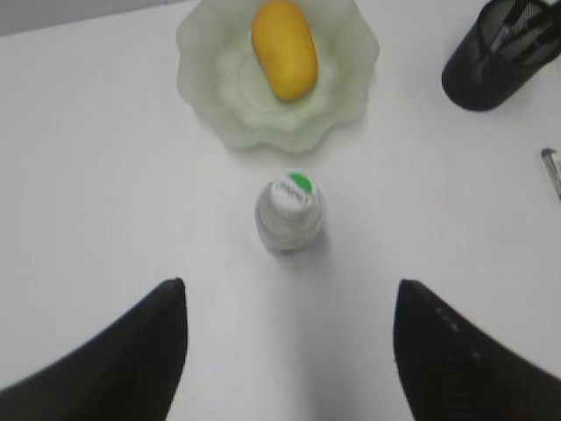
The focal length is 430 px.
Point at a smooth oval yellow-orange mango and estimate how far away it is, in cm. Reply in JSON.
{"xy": [281, 34], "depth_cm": 44.5}
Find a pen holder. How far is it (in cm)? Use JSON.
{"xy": [482, 74], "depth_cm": 42.3}
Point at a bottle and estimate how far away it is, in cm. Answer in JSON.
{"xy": [291, 203], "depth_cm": 29.3}
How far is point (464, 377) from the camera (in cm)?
7.8
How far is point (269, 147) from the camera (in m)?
0.474
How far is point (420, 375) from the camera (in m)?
0.100
